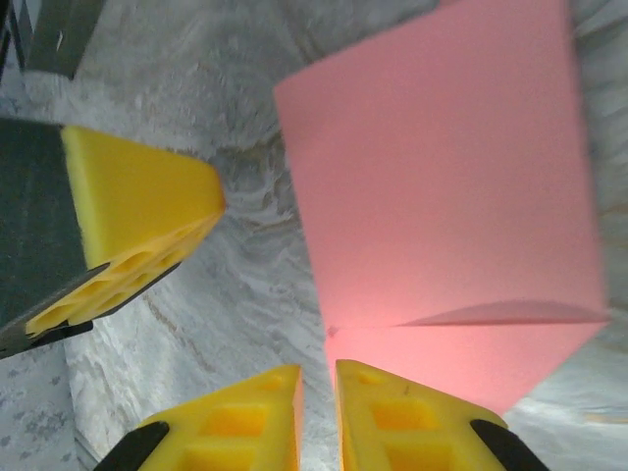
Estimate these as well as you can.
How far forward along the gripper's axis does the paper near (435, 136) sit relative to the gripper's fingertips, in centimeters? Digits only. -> 6.5
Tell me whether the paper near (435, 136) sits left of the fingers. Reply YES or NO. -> NO.
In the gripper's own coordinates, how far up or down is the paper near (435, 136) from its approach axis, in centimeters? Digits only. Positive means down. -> -4.6
